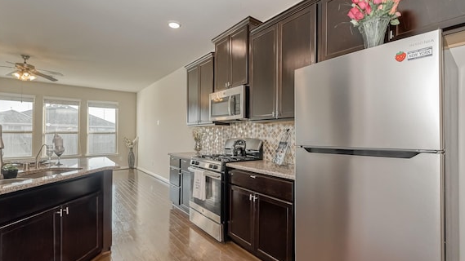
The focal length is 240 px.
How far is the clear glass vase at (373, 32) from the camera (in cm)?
142.3
